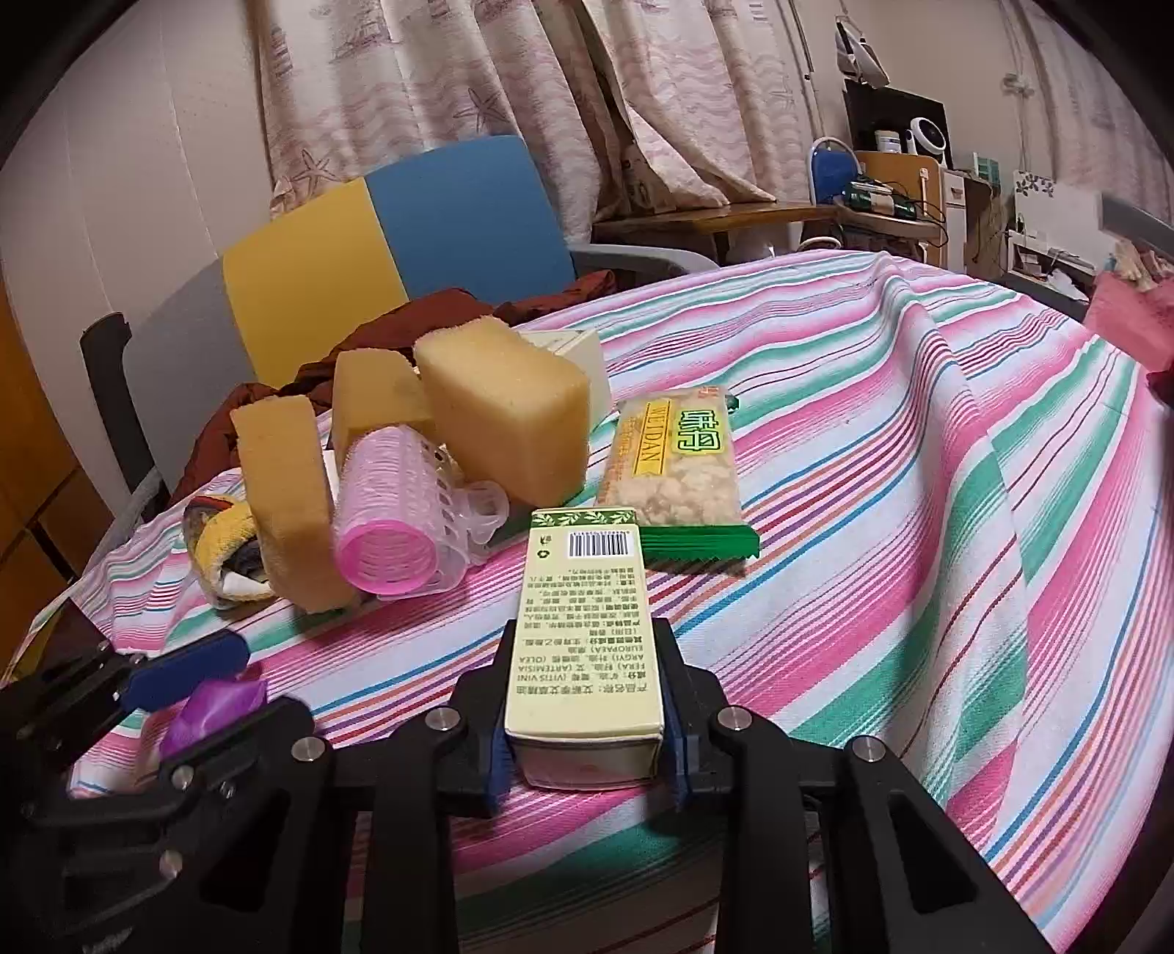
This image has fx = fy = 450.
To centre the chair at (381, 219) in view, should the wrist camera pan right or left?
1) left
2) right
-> 1)
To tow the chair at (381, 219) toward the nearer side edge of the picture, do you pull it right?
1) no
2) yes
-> 1)
